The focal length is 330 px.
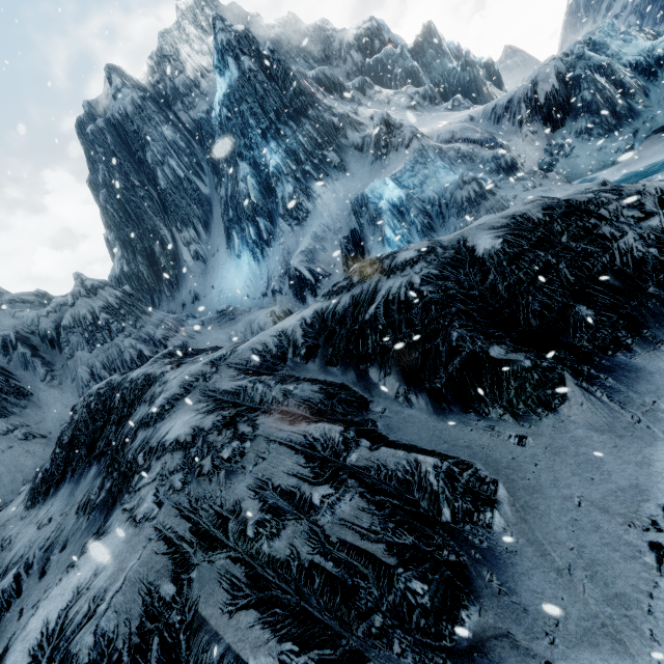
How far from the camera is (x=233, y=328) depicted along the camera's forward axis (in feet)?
60.6

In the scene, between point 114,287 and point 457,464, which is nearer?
point 457,464

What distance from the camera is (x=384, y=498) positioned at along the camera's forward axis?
11.2ft

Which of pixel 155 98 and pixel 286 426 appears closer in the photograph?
pixel 286 426

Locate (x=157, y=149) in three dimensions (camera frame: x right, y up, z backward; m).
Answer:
(-14.98, 15.60, -28.45)

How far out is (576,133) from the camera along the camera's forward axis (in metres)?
15.4

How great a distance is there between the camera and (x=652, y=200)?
16.0 feet

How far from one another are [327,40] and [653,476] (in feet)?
148

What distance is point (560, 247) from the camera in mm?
4992

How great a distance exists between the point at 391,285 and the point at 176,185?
29052 mm

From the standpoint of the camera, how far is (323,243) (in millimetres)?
18922

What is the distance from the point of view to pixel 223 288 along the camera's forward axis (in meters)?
24.2

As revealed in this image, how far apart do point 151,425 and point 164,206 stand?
2848 cm

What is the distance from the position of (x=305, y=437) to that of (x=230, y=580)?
165 centimetres

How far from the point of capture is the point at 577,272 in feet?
15.4

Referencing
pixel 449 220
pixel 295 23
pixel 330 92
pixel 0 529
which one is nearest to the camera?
pixel 0 529

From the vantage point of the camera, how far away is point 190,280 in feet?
89.8

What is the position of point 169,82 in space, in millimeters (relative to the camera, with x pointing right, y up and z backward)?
(-15459, 23756, -31609)

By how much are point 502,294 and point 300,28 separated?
43.7 meters

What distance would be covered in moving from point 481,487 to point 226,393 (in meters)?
4.24

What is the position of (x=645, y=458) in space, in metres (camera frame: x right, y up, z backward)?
(2.89, -1.16, -3.05)

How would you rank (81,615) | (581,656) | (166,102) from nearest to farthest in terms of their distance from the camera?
(581,656) → (81,615) → (166,102)

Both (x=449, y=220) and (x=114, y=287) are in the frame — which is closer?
(x=449, y=220)
